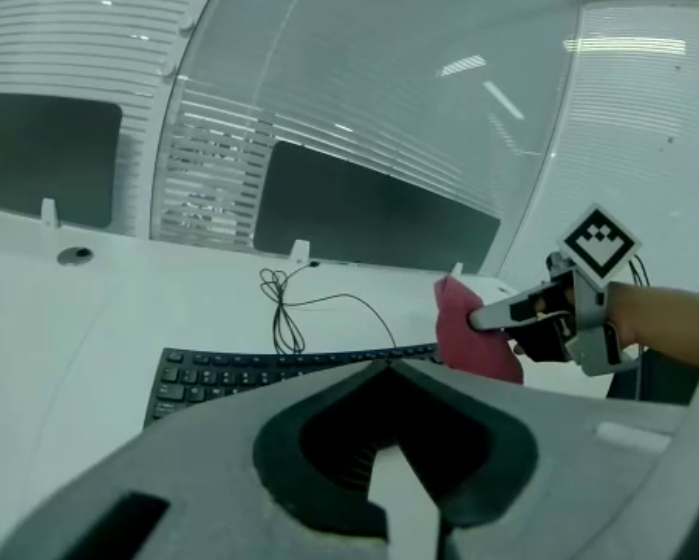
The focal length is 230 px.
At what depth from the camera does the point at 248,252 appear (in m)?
0.519

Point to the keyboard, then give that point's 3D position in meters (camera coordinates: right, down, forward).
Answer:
[249,375], at (-0.105, 0.100, 0.237)

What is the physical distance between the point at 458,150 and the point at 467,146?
4.4cm

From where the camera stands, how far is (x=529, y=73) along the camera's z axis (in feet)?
1.648

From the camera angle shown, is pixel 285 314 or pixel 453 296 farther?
pixel 285 314

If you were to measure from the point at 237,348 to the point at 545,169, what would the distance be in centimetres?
123.8

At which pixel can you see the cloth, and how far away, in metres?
[477, 339], 0.242 metres

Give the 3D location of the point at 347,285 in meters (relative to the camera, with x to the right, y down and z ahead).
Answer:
(-0.005, 0.012, 0.522)

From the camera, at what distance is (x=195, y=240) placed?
474 mm

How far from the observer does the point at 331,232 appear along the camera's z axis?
1.787 feet

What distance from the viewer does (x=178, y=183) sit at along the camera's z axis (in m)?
0.411

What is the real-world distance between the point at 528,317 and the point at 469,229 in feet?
1.988

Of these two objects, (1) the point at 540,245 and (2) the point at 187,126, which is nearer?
(2) the point at 187,126

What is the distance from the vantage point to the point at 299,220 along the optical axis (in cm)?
50.3

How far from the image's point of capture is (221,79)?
339 millimetres

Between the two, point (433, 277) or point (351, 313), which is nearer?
point (351, 313)

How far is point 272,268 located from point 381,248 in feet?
0.931

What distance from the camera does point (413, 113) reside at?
19.33 inches

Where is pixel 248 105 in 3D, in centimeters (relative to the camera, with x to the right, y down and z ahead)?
(-21.7, -33.8, 38.4)
